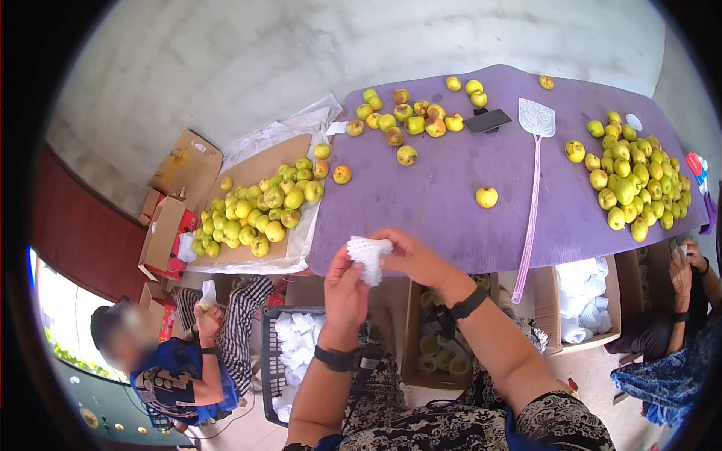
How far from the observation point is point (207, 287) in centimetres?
69.4

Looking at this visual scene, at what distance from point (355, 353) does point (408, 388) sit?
612mm

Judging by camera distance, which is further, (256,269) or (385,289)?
(385,289)

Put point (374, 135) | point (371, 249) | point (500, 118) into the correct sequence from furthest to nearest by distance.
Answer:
point (374, 135), point (500, 118), point (371, 249)

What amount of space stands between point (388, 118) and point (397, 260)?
55.2 centimetres

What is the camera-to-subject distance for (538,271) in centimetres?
65.7

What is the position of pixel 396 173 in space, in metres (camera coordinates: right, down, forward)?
(0.040, -0.177, 0.666)

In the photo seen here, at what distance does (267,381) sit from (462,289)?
795 millimetres

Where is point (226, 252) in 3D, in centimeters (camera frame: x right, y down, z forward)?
(-64.0, 8.0, 78.2)

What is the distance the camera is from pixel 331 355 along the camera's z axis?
1.029 ft

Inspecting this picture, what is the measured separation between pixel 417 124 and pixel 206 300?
0.983 m

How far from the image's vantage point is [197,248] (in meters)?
0.786

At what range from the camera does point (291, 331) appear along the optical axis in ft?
2.568

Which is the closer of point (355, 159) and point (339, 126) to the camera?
point (355, 159)

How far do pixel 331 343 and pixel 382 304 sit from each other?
25.61 inches

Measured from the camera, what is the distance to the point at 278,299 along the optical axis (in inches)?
40.89

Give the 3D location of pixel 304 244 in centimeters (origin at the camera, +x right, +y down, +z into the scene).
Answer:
(-23.4, 3.2, 65.9)

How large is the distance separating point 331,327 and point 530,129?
77.5 centimetres

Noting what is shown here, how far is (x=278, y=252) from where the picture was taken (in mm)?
699

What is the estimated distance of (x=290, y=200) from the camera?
2.168ft

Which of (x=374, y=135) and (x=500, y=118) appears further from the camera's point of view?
(x=374, y=135)

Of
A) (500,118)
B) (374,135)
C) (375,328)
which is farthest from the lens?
(375,328)

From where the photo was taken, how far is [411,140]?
27.40 inches
